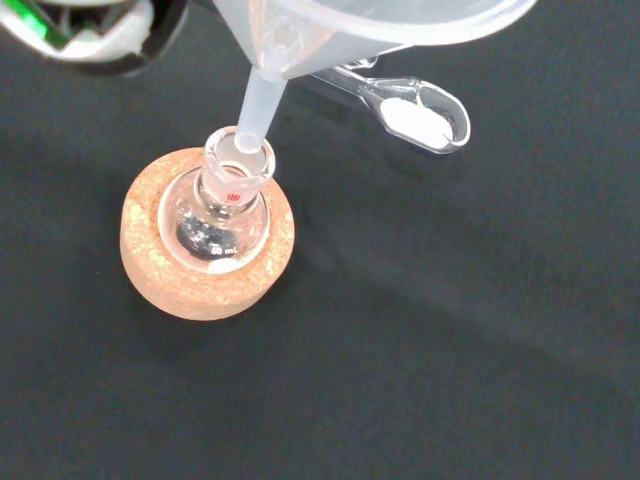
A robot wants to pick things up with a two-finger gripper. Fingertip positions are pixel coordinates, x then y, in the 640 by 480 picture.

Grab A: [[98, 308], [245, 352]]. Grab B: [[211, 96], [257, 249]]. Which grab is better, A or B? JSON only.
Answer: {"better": "B", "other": "slips"}

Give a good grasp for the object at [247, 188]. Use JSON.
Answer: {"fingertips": [[147, 138], [316, 199]]}

